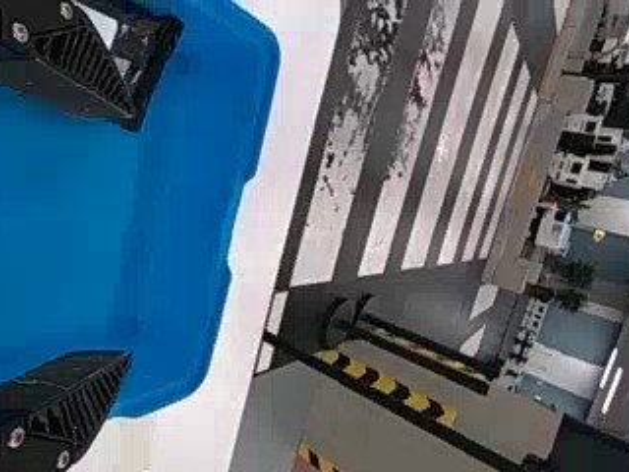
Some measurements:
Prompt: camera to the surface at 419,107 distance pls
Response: About 270.4cm.

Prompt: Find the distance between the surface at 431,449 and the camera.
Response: Looks like 226.2cm.

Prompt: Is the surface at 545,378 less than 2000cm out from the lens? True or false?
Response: true

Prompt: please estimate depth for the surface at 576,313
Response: Depth: 1119.9cm.

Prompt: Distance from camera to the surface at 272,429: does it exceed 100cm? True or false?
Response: true

